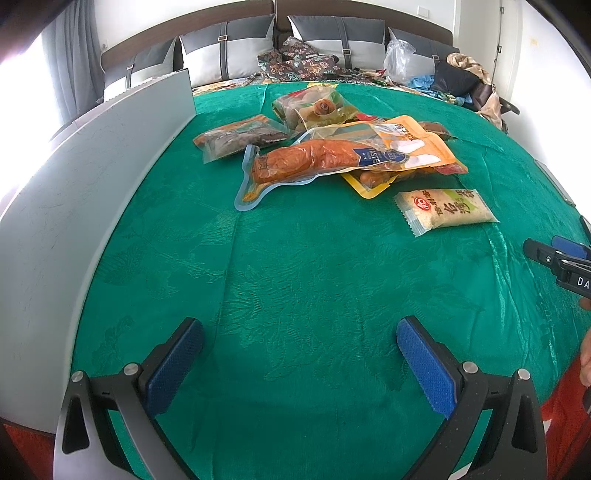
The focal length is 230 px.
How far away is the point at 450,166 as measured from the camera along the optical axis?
16.7 centimetres

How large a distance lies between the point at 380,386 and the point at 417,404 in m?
0.024

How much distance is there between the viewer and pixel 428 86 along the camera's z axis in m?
0.862

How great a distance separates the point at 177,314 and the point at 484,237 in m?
0.229

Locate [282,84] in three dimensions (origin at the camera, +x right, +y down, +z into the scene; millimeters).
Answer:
(-37, -421, 452)

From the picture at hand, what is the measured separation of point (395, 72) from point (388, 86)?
0.845 ft

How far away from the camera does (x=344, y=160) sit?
15.8 centimetres

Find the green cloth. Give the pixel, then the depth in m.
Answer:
(296, 266), 0.131 m

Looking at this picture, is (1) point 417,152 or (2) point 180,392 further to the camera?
(1) point 417,152

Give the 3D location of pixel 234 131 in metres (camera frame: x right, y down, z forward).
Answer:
(-0.070, -0.137, 0.223)

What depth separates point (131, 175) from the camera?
0.176 m

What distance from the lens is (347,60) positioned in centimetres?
87.7

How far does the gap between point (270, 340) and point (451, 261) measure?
0.125 metres

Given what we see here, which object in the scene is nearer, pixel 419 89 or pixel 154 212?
pixel 154 212

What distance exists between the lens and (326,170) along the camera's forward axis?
16.1cm

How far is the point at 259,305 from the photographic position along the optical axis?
11.7 centimetres

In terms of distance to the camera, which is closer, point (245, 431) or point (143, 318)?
point (245, 431)

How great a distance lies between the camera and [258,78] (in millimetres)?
840
